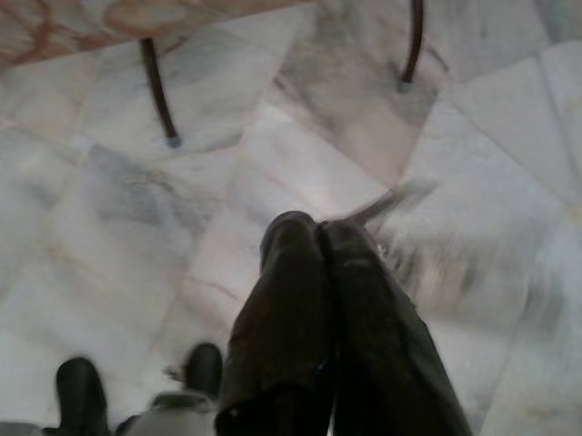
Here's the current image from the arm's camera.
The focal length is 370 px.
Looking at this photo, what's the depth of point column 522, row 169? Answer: Around 0.701 m
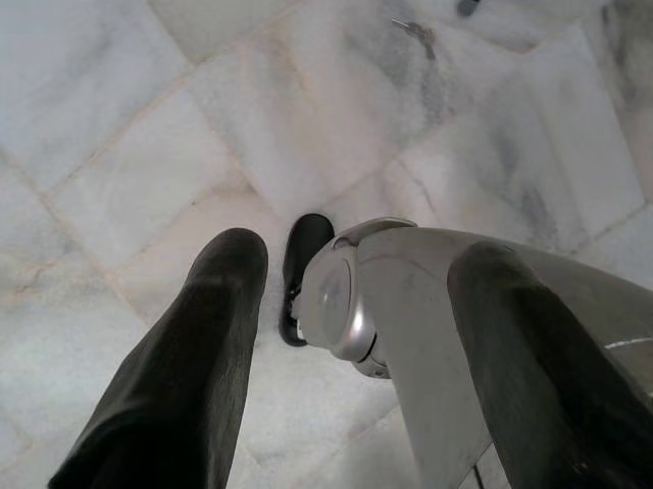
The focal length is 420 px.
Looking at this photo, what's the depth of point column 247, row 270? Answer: Around 0.087 m
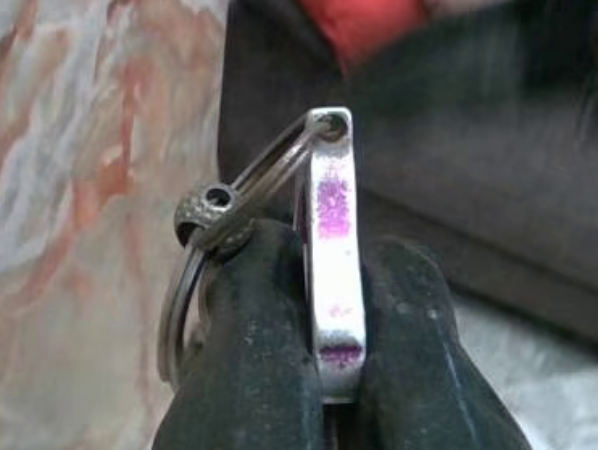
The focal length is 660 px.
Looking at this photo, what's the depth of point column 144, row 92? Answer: Around 0.418 m
